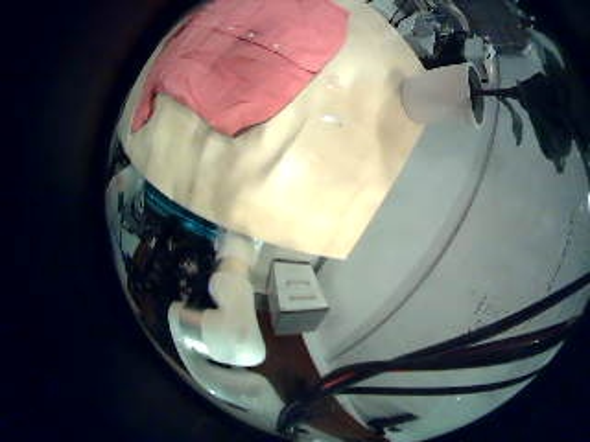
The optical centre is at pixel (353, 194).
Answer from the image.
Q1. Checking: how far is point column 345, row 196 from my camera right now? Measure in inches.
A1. 15

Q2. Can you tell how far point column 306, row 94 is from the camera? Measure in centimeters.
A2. 25

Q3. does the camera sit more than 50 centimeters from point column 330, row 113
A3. no

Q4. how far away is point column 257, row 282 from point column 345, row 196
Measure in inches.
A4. 59

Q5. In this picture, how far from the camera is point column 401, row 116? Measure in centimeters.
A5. 39

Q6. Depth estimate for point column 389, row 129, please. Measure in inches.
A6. 15

